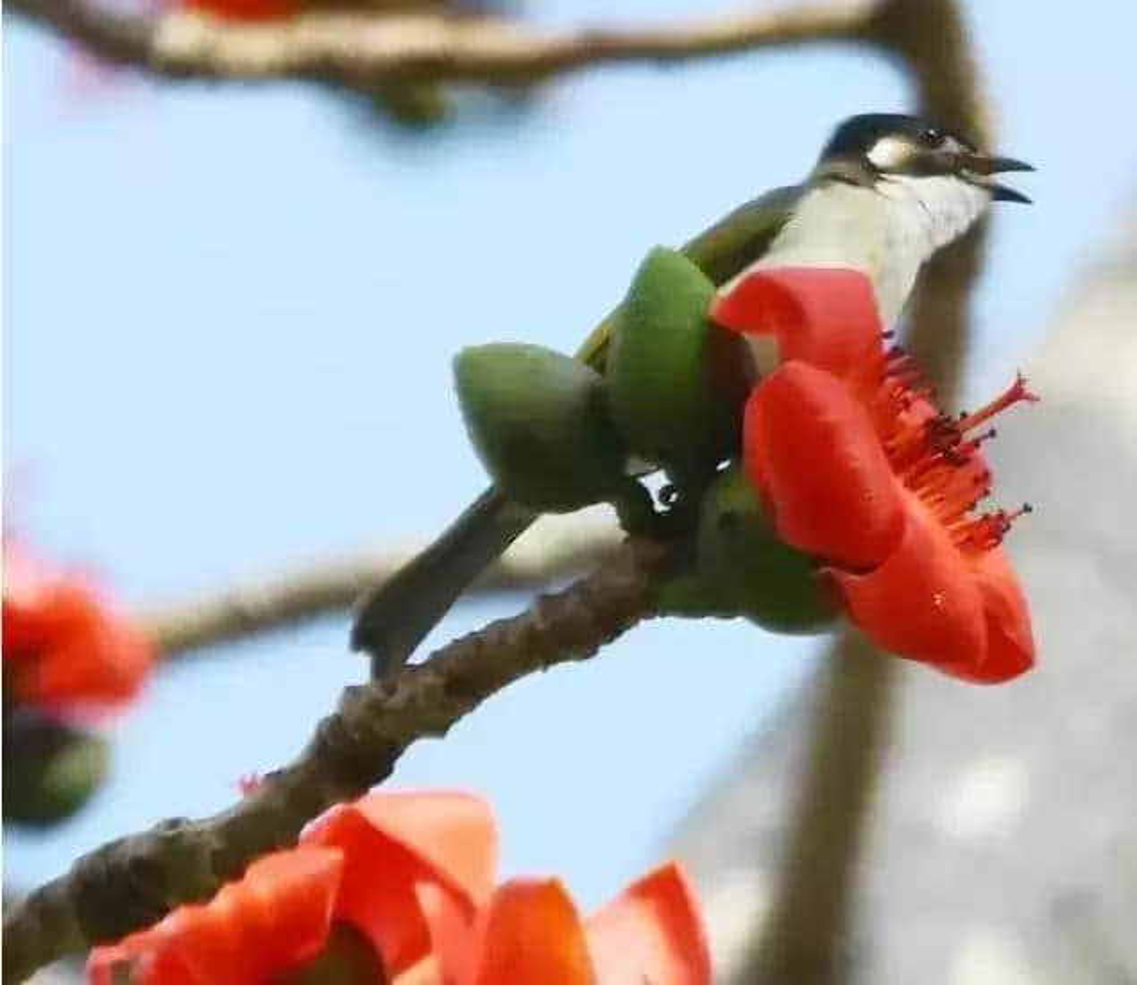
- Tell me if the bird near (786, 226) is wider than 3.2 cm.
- Yes
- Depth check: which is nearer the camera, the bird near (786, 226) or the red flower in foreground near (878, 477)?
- The red flower in foreground
